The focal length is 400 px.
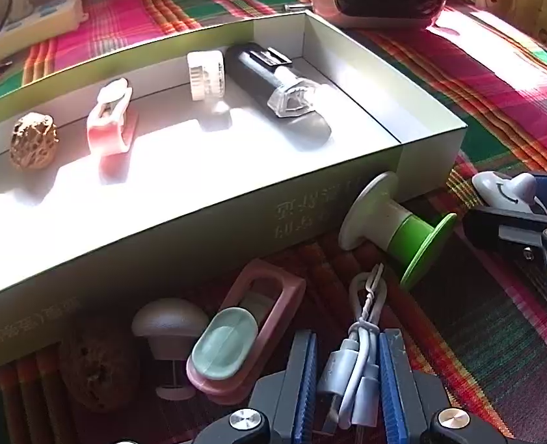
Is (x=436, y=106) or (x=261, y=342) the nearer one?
(x=261, y=342)

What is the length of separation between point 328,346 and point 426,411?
0.178 feet

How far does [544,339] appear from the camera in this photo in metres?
0.122

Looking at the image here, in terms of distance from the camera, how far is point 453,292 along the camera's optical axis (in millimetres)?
139

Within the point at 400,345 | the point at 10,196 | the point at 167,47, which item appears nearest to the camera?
the point at 400,345

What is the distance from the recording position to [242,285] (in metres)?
0.123

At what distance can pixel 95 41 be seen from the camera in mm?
310

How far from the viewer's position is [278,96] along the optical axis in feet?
0.650

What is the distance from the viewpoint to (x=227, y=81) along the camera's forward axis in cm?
23.7

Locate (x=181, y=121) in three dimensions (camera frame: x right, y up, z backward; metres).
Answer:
(-0.051, 0.055, -0.211)

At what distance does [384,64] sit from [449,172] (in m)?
0.065

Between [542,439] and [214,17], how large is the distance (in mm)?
374

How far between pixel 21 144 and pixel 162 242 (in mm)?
118

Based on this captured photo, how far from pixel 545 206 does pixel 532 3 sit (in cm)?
78.4

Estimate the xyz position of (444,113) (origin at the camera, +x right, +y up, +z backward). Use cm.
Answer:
(7.1, 4.7, -15.6)

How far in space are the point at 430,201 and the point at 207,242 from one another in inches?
4.00

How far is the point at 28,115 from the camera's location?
0.592ft

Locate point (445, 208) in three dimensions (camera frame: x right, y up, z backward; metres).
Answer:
(0.076, 0.007, -0.168)

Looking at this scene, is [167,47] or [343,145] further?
[167,47]

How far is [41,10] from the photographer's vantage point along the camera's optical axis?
0.339 m

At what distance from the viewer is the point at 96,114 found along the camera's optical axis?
186 mm

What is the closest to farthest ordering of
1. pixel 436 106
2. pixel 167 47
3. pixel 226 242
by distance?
pixel 226 242
pixel 436 106
pixel 167 47
